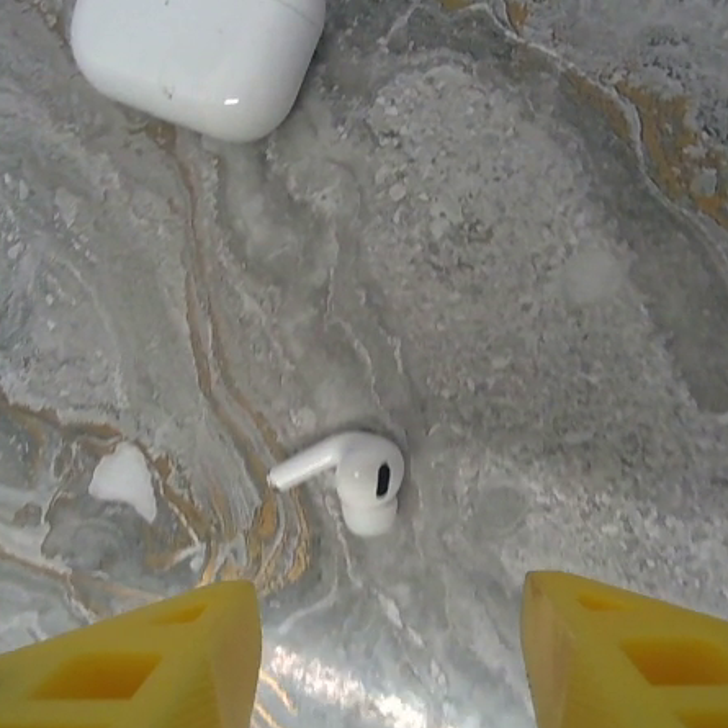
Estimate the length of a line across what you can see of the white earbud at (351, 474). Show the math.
True size ≈ 2.5 cm
Opposite edges: (306, 449), (397, 500)
Apparent size = sqrt((397 - 306)^2 + (500 - 449)^2) = 104 px
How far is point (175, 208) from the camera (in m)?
0.163
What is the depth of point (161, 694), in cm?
6.1
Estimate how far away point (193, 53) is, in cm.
13.9
